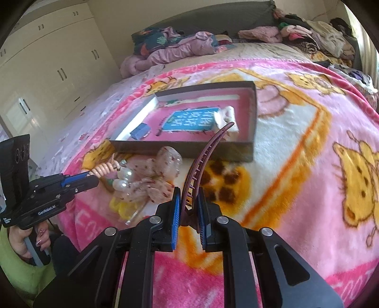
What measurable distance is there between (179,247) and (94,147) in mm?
400

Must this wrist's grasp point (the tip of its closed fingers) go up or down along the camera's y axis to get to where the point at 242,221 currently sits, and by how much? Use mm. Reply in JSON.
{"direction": "down", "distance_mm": 41}

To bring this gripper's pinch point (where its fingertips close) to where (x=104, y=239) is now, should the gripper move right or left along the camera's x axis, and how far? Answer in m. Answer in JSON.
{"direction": "left", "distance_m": 0.044}

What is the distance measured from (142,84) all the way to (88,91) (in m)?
2.03

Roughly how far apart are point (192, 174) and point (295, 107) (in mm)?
289

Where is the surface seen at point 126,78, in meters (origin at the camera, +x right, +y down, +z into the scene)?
(-0.740, -0.940, 1.460)

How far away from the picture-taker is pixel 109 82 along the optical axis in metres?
2.23

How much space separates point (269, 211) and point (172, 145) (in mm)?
168

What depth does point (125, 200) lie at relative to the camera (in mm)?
196

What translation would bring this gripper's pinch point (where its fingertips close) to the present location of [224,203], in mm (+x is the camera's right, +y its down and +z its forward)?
(45, 23, 44)

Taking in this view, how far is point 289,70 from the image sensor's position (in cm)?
39.2

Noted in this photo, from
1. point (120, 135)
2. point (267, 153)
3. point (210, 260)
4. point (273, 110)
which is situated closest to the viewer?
point (210, 260)

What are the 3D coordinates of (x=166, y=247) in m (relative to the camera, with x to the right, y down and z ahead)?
(-0.011, 0.048, 0.065)

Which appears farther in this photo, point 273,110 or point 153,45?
point 153,45

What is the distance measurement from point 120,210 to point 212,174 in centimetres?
15.2

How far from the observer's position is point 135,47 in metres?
1.18

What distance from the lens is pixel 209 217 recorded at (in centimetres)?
8.2

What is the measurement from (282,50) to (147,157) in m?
1.16

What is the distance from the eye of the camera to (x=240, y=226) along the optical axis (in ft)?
0.23

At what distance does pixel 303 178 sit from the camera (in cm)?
14.5

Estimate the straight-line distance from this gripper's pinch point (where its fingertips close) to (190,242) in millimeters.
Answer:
73

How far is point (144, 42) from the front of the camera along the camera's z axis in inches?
43.76

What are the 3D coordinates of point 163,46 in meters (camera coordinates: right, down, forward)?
(-0.244, -1.084, 1.123)

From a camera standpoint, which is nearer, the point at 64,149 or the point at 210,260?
the point at 210,260

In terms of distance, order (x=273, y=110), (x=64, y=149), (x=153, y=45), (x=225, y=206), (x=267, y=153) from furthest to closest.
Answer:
(x=153, y=45) > (x=64, y=149) > (x=273, y=110) > (x=267, y=153) > (x=225, y=206)

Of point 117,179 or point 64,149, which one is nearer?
point 117,179

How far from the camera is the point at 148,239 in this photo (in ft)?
0.20
